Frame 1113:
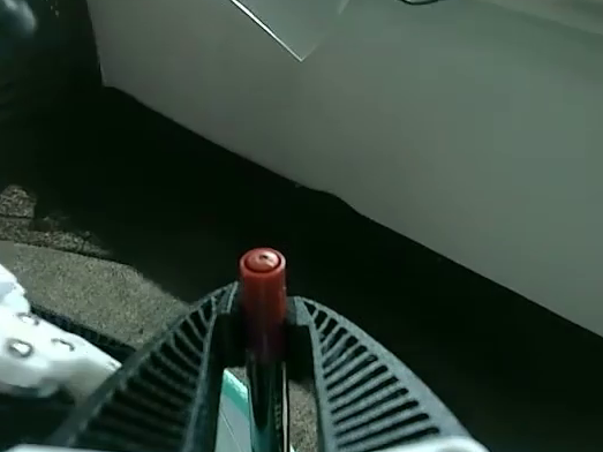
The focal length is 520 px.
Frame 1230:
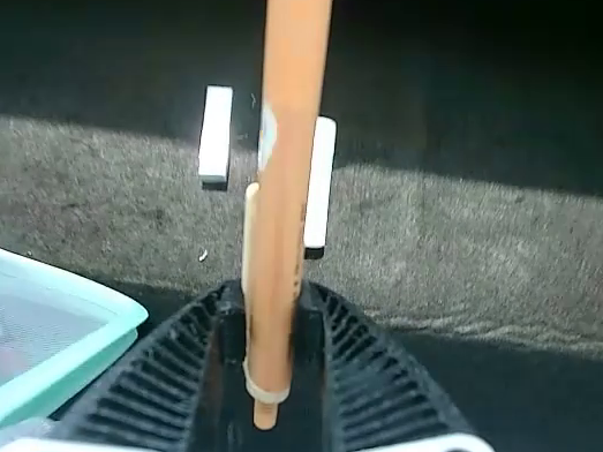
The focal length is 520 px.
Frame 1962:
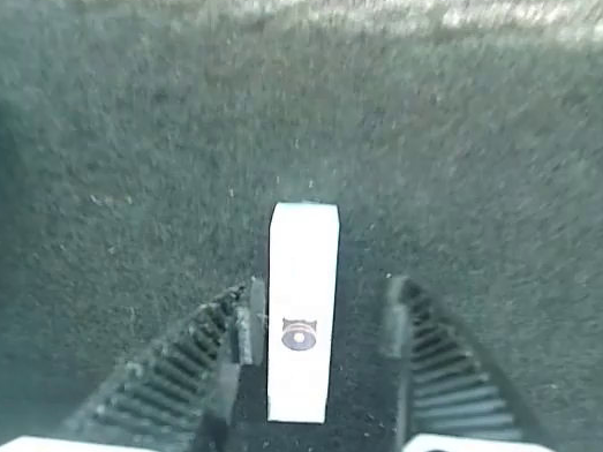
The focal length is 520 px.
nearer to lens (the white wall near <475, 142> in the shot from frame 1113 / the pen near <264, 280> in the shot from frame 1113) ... The pen.
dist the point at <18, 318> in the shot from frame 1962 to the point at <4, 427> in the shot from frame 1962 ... 43 mm.
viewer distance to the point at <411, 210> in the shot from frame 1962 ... 142 mm.
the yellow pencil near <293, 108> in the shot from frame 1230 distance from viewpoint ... 100 mm.
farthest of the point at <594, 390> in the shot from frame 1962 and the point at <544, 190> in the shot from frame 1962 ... The point at <594, 390> in the shot from frame 1962.
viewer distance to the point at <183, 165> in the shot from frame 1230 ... 336 mm.
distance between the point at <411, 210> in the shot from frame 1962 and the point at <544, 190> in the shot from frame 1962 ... 35 mm.
